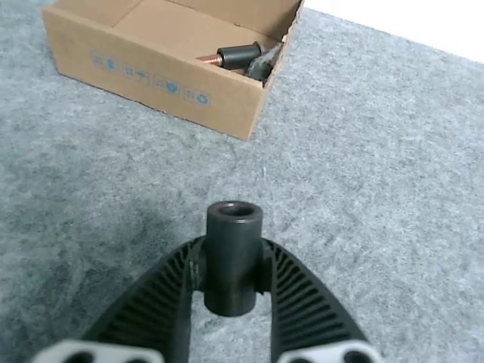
approx. length of the black sleeve ... 0.040 m
gripper opening for the black sleeve ... 0.018 m
the box distance from viewpoint ... 0.223 m
